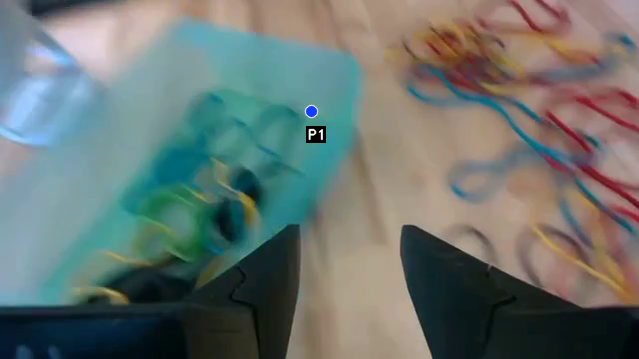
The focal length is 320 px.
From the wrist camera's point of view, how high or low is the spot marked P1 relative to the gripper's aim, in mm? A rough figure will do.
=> The up/down move of the end effector in its own frame that lines it up with the spot marked P1 is 17 mm up.
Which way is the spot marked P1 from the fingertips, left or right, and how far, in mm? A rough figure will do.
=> The off-center distance of the spot marked P1 from the gripper centerline is 21 mm to the left.
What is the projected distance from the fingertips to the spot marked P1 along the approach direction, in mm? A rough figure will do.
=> Projected onto the approach axis, the distance from the fingertips to the spot marked P1 comes to 192 mm.
